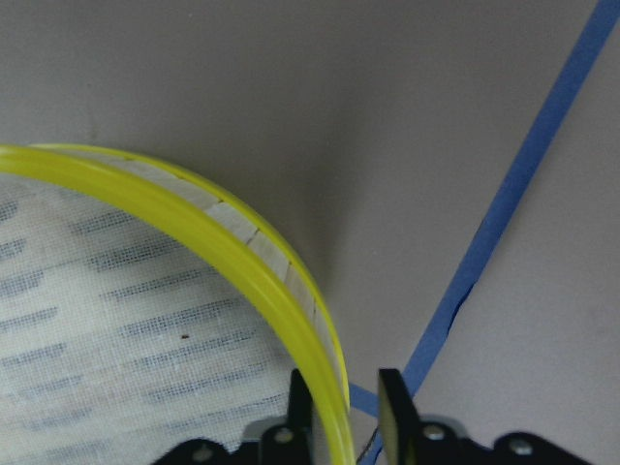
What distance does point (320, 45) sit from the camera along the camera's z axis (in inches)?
6.82

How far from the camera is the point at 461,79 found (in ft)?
0.570

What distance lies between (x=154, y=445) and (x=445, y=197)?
15.7 centimetres

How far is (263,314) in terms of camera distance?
142 millimetres

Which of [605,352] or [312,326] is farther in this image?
[605,352]

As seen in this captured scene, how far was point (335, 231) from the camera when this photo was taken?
0.607ft

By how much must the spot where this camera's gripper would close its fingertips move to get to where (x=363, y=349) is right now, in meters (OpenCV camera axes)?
(0.010, -0.008, 0.033)

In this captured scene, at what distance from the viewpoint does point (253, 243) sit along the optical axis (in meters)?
0.158

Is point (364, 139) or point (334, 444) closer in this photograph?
point (334, 444)

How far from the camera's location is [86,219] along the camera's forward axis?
0.165 m

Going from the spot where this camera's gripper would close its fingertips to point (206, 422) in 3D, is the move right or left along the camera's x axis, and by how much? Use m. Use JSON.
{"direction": "left", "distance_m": 0.055}

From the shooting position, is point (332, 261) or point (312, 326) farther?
point (332, 261)

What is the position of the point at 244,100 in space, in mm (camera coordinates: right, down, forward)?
(-28, -51, 178)

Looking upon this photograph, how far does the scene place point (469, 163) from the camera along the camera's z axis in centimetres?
17.9

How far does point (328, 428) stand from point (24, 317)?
12.6 centimetres

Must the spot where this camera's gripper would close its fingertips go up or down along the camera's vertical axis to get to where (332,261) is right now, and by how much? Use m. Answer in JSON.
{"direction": "up", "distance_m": 0.047}

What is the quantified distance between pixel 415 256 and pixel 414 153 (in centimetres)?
4.2

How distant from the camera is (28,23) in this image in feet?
0.576

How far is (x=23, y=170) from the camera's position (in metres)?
0.138

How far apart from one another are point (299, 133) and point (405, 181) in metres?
0.047

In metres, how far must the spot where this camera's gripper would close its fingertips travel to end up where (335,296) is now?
0.043

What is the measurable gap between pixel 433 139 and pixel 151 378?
0.148 m

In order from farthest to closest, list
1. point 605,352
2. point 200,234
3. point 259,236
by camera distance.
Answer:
point 605,352 > point 259,236 > point 200,234

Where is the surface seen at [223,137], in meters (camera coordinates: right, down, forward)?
(-0.037, -0.037, 0.180)

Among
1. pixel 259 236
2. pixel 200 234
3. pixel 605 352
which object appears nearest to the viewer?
pixel 200 234

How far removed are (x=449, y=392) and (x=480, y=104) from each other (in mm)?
122

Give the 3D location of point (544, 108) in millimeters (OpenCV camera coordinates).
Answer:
(89, -47, 175)
